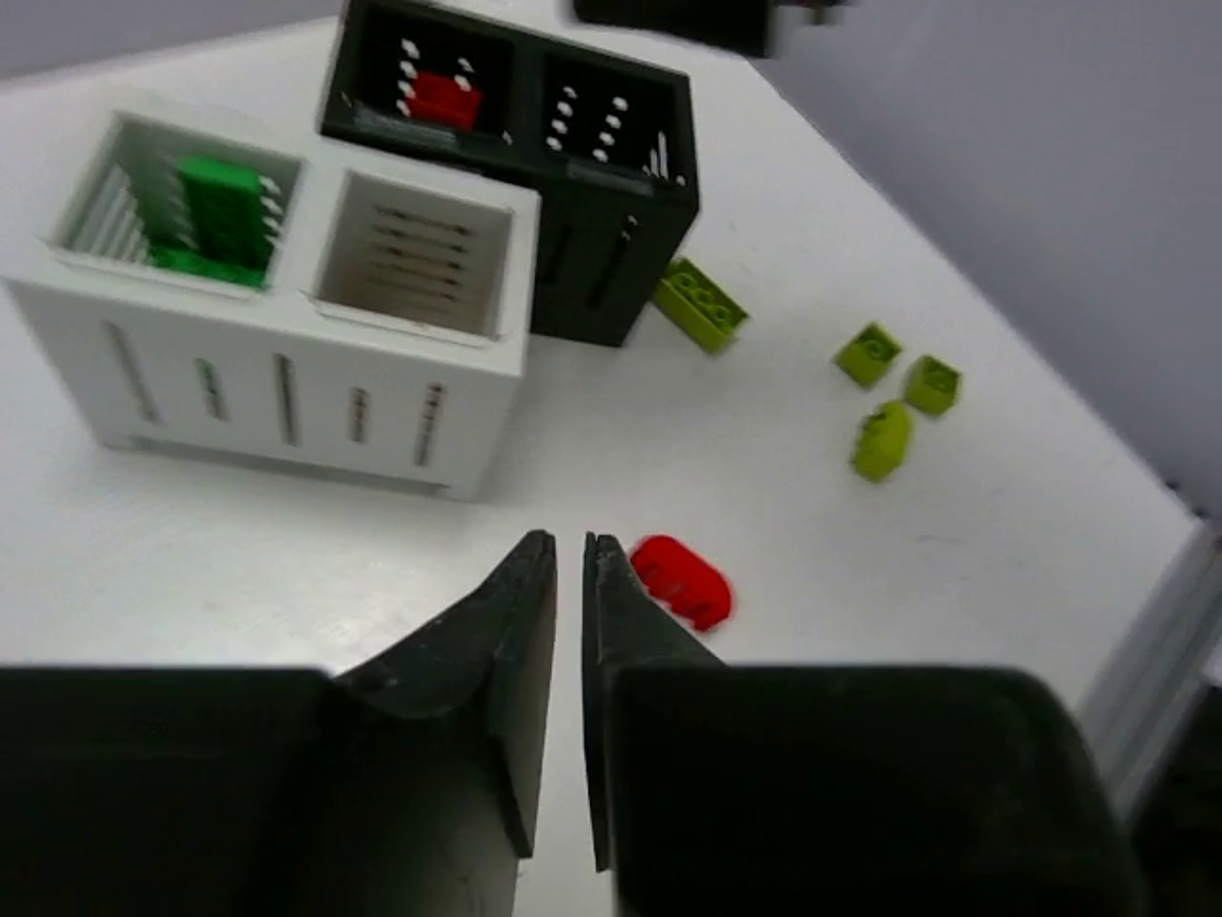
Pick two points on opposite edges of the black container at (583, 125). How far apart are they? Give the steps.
True span ≈ 18.3 cm
Edge pixels: (321, 123), (689, 225)
Apparent span = √((689 − 321)² + (225 − 123)²) = 382 px
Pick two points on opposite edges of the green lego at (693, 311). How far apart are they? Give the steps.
True span ≈ 3.8 cm
Edge pixels: (680, 326), (716, 286)
Apparent span = √((716 − 680)² + (326 − 286)²) = 54 px
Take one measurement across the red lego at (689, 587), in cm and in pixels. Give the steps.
True span ≈ 6.0 cm
Edge pixels: (639, 546), (726, 617)
Apparent span = √((726 − 639)² + (617 − 546)²) = 112 px
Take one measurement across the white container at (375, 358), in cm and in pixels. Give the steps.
True span ≈ 14.7 cm
Edge pixels: (245, 454), (291, 142)
Apparent span = √((291 − 245)² + (454 − 142)²) = 315 px
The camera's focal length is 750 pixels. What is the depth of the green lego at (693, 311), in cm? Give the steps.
Depth = focal length × true span ÷ apparent span = 750 × 3.8 ÷ 54 = 52.8 cm
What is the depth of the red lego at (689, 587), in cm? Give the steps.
Depth = focal length × true span ÷ apparent span = 750 × 6.0 ÷ 112 = 40.2 cm
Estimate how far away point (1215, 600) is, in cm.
55.1
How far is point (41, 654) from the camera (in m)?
0.325
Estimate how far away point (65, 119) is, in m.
0.444
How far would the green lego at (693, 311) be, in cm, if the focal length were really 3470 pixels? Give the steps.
Depth = focal length × true span ÷ apparent span = 3470 × 3.8 ÷ 54 = 244.2 cm
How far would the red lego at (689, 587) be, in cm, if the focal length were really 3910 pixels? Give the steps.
Depth = focal length × true span ÷ apparent span = 3910 × 6.0 ÷ 112 = 209.5 cm
